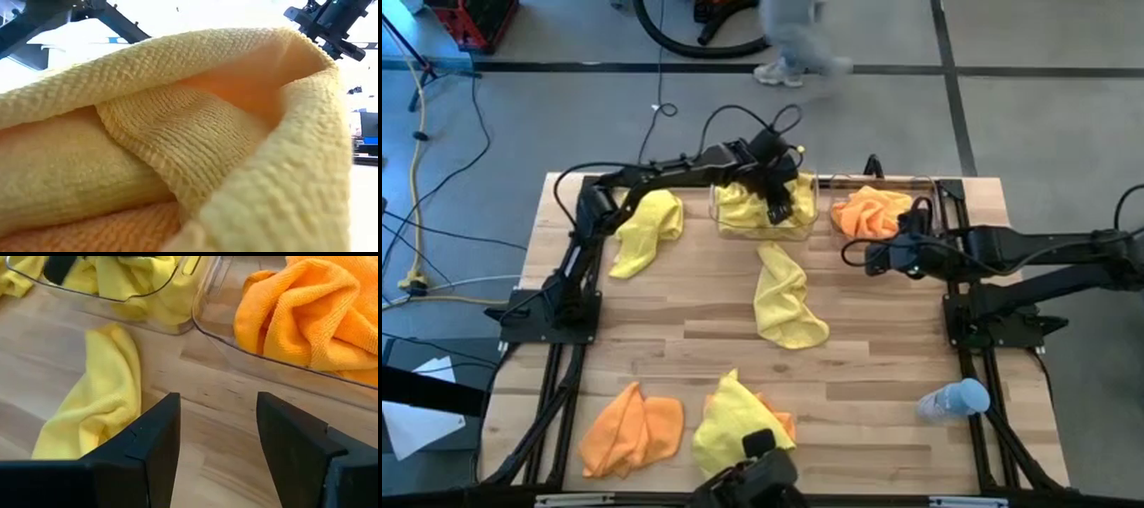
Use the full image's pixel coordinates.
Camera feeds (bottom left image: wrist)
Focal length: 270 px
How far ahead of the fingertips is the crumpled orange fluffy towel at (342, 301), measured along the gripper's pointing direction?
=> 127 mm ahead.
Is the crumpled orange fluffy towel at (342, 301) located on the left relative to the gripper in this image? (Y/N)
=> N
